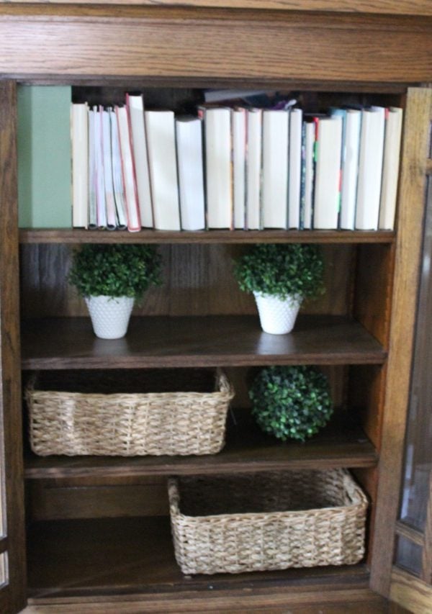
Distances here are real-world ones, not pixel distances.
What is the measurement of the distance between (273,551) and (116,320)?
63 centimetres

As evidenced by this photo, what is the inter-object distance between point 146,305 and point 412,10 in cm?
93

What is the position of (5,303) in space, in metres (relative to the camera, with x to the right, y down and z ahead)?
(-0.42, -0.01, 1.70)

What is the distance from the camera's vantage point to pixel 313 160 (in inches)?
70.7

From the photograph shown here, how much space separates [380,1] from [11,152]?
0.75 m

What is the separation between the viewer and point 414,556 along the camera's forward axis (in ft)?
6.27

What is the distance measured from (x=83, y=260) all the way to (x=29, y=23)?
20.5 inches

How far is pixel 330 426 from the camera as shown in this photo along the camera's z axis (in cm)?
210

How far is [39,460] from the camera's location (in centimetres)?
187

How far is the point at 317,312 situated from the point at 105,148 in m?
0.73

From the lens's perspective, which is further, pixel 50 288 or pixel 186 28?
pixel 50 288

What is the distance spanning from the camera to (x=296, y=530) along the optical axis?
195cm

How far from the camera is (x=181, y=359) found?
5.98ft

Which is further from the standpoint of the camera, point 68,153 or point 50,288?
point 50,288

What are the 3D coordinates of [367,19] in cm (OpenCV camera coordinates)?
(28, -54, 161)

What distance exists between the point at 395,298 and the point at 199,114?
1.84 feet

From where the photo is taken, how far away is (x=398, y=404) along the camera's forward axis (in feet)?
6.12

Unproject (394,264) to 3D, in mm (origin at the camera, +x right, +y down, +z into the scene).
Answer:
(373, -89, 1796)

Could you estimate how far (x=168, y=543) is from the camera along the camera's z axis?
210cm

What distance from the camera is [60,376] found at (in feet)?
6.91
